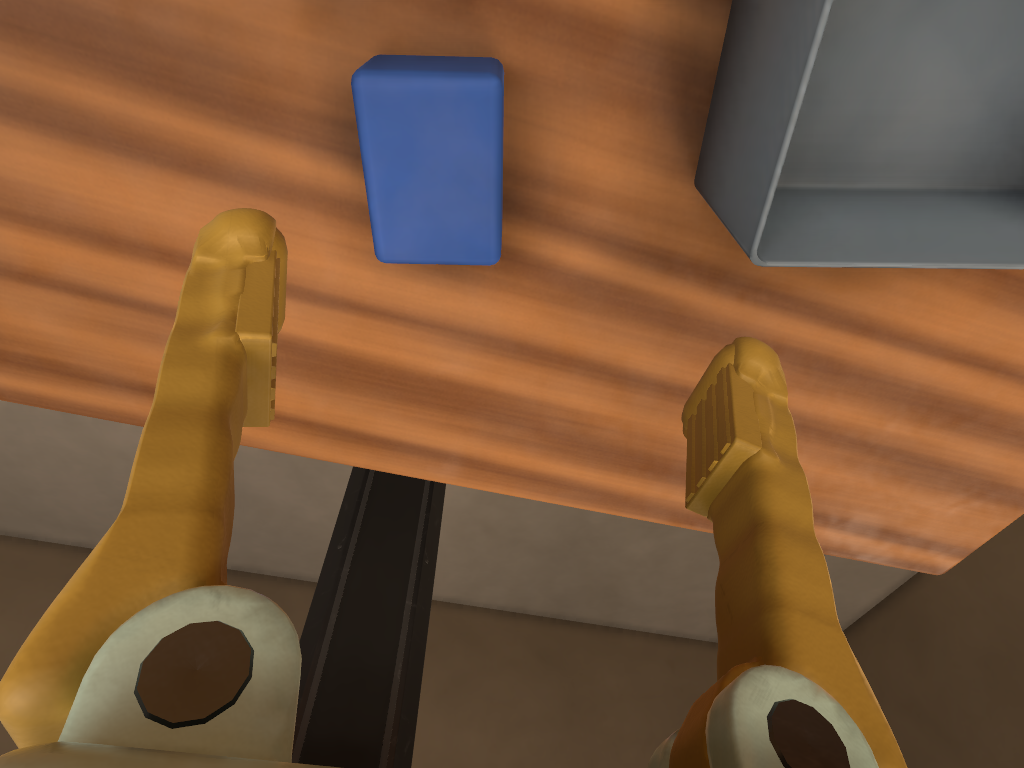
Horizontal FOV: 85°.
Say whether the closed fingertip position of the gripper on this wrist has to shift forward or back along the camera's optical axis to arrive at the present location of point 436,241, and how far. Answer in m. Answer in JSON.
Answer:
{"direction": "forward", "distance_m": 0.098}

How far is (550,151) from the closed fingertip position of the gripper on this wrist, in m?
0.149

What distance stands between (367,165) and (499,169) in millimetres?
51

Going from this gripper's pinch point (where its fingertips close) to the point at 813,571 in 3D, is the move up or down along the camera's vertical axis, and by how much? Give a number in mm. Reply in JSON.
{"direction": "down", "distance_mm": 43}

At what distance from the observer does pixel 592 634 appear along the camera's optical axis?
6.115 feet

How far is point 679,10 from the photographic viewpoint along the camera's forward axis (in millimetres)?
218

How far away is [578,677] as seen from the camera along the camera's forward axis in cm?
173.7

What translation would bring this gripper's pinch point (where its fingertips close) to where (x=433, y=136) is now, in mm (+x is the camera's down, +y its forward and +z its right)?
(-79, 72, -28)

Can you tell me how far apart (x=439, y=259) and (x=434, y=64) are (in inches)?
2.87

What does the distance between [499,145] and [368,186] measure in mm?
54

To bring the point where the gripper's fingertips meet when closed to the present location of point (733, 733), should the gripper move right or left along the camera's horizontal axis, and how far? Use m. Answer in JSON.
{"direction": "right", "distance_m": 0.026}

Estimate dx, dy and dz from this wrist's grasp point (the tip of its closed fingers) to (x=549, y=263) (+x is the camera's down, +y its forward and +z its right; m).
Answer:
(-0.048, 0.150, 0.021)

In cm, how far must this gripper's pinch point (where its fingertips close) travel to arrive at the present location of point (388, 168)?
11.5

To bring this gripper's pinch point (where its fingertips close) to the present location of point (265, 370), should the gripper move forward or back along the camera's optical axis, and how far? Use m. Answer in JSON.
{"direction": "back", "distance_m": 0.040}

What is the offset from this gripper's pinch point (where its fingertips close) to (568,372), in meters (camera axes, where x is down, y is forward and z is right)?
(0.007, 0.193, 0.035)

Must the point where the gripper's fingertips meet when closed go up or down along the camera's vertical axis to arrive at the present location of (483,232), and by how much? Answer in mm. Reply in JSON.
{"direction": "up", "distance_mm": 49}

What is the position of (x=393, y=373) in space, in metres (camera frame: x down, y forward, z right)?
(-0.006, 0.329, -0.070)

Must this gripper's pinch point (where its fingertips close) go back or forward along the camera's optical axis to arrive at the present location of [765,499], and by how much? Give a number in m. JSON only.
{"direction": "back", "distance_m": 0.037}

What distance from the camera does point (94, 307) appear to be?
30.1 centimetres

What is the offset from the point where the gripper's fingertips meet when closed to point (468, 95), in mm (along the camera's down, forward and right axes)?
(-89, 64, -14)
